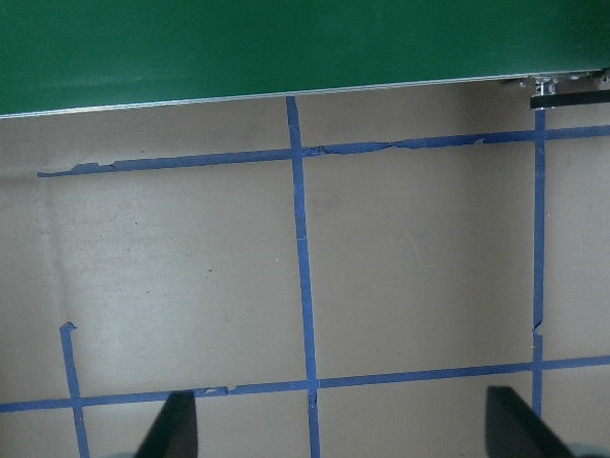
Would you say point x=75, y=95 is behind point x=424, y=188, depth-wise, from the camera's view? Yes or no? no
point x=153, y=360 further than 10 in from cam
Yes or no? yes
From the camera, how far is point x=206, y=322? 19.3 in
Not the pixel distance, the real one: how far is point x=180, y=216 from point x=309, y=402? 9.4 in
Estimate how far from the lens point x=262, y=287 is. 19.1 in
